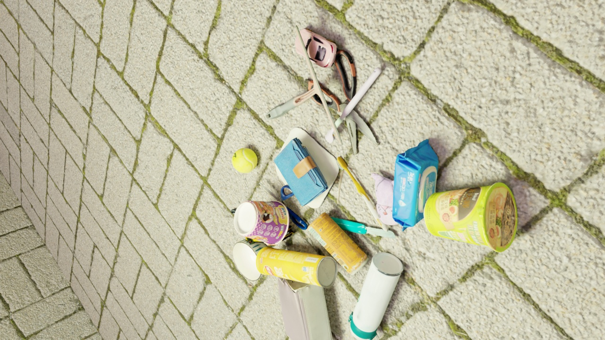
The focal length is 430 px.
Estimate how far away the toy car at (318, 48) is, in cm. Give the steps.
Edge pixels: (295, 37), (335, 59)
Physical span across the view ~ 9.1 cm
Span in the image = sqrt((335 - 295)**2 + (59 - 37)**2) = 46 px
Distance = focal length * physical span / span in the image = 430 * 9.1 / 46 = 85.1 cm
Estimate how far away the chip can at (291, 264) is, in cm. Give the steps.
Edge pixels: (255, 260), (337, 273)
Physical span across the view ~ 19.7 cm
Span in the image = sqrt((337 - 255)**2 + (273 - 260)**2) = 83 px
Distance = focal length * physical span / span in the image = 430 * 19.7 / 83 = 102.1 cm
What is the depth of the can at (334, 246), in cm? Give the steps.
Edge pixels: (315, 219), (360, 267)
Physical span across the view ~ 14.9 cm
Span in the image = sqrt((360 - 315)**2 + (267 - 219)**2) = 66 px
Distance = focal length * physical span / span in the image = 430 * 14.9 / 66 = 97.1 cm
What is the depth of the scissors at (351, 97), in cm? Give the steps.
Edge pixels: (337, 50), (332, 142)
Physical span across the view ~ 19.0 cm
Span in the image = sqrt((337 - 332)**2 + (142 - 50)**2) = 92 px
Distance = focal length * physical span / span in the image = 430 * 19.0 / 92 = 88.8 cm
